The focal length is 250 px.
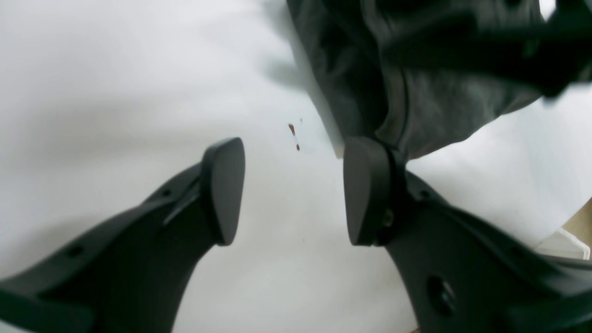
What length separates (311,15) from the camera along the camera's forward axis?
21.2cm

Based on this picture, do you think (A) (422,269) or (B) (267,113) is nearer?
(A) (422,269)

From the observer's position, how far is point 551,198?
0.879 feet

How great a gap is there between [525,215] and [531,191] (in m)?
0.027

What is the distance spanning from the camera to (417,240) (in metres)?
0.078

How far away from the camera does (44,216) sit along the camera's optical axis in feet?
0.536

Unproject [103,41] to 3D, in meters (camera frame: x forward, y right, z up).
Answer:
(0.184, -0.146, 0.095)

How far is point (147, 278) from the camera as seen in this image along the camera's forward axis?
65 mm

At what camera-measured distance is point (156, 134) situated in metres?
0.184

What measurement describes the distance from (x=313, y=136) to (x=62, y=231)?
18.7 cm

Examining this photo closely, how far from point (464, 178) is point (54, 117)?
342mm

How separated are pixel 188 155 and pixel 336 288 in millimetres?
153

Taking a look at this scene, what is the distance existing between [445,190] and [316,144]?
0.136 meters

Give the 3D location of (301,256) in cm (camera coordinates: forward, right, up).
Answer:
(19.4, 0.0, -6.8)

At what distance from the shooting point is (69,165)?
0.169 m

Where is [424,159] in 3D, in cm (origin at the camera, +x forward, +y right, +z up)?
(23.9, 11.7, 0.9)

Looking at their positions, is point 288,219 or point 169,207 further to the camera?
point 288,219

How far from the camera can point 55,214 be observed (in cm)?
16.5

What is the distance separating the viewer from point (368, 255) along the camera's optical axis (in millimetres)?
206

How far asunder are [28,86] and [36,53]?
0.025m
